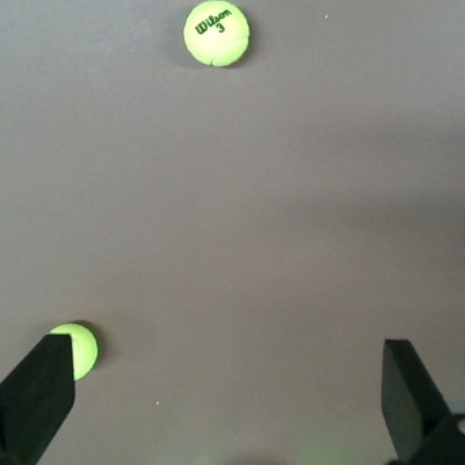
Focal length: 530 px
**Question:** I need the distance from the fingertips to the tennis ball @ (x=217, y=25). Report lengths in centimetres. Just the number.
**Answer:** 42.5

